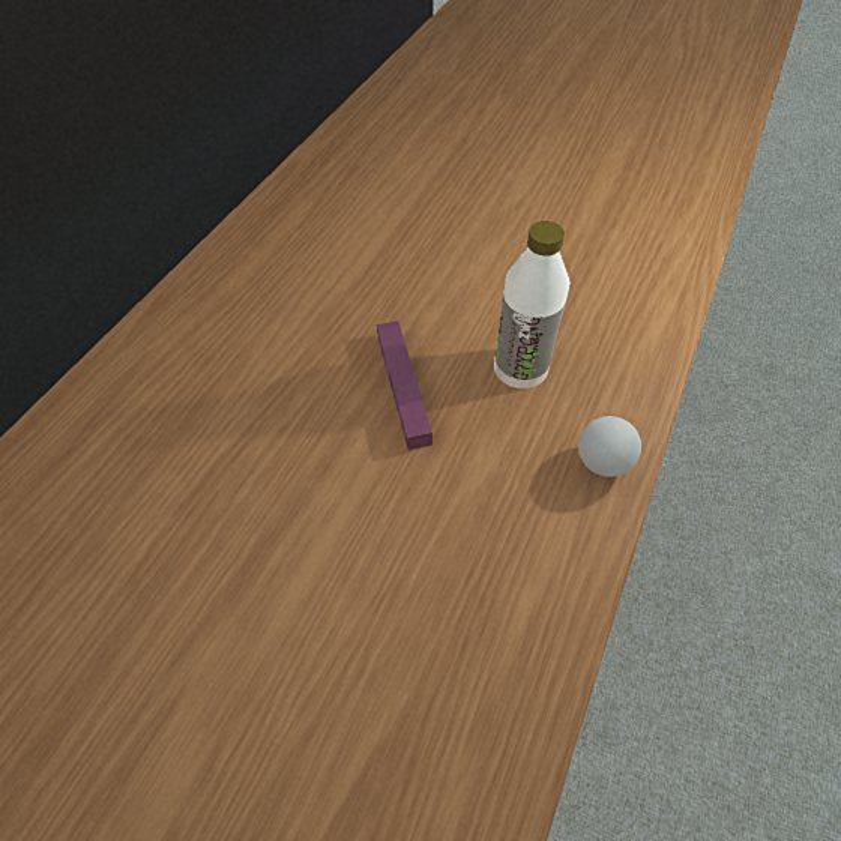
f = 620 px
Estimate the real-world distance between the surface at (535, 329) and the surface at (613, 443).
About 12.8 centimetres.

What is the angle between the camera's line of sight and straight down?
About 35 deg.

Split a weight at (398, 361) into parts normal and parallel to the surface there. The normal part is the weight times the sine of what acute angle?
About 90 deg.

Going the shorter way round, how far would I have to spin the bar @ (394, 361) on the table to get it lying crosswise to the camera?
About 76 deg.

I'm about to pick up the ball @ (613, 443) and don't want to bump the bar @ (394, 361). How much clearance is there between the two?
About 13.9 centimetres.

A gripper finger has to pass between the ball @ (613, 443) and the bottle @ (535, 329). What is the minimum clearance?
About 8.1 centimetres.

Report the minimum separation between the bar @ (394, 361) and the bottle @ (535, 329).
About 8.9 centimetres.

